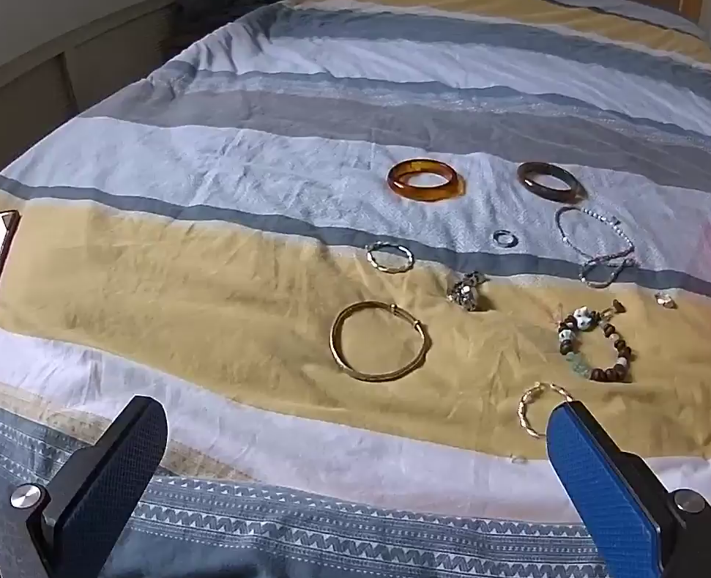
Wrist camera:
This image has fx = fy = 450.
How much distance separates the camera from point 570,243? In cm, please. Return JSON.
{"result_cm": 39.5}
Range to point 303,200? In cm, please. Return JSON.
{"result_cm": 44.5}
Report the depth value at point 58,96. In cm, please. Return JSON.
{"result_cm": 116.0}
